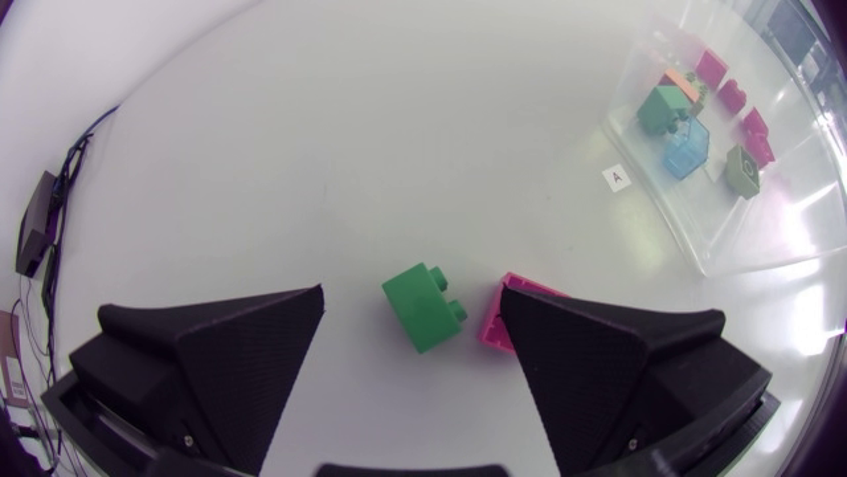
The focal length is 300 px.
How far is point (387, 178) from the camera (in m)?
0.166
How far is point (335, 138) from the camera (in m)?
0.179
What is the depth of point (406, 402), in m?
0.125
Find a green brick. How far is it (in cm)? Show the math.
Pixel: (424, 308)
Edges: (406, 271), (446, 340)
Size in pixels = sqrt((446 - 406)**2 + (340 - 271)**2) = 80 px
Actual size ~ 3.3 cm
Depth = focal length * actual size / size in pixels = 300 * 3.3 / 80 = 12.4 cm
